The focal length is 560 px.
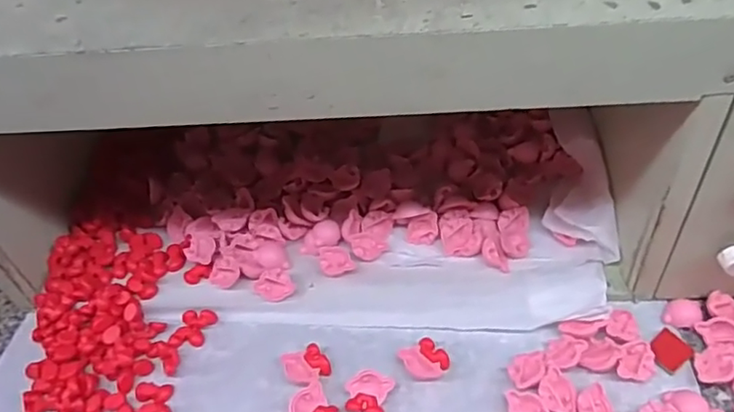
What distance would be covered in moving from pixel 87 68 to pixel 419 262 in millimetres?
330

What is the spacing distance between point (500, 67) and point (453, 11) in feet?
0.144

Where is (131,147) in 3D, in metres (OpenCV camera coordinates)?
(-0.265, -0.068, 0.640)

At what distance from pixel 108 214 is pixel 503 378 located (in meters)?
0.423

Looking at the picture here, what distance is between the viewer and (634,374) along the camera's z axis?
0.458m

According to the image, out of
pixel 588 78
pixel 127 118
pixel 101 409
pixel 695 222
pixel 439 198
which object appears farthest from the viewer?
pixel 439 198

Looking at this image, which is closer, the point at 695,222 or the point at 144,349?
the point at 695,222

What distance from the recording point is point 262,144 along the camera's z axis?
63.7cm

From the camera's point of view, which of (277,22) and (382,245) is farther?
(382,245)

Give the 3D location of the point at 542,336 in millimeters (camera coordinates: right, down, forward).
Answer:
(154, 113, 504)

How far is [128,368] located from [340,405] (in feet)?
0.615

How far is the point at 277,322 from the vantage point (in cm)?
52.5

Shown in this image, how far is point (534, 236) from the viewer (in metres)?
0.542

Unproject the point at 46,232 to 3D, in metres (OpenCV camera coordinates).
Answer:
(-0.315, 0.024, 0.568)

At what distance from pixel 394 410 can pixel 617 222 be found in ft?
0.854

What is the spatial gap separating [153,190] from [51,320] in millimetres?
152

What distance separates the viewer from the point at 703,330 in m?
0.480

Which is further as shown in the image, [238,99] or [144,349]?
[144,349]

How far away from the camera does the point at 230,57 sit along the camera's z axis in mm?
334

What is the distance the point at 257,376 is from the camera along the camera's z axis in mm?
499

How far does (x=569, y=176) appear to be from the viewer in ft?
1.888

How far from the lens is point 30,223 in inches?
21.55

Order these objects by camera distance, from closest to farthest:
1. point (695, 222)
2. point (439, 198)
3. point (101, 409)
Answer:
1. point (695, 222)
2. point (101, 409)
3. point (439, 198)
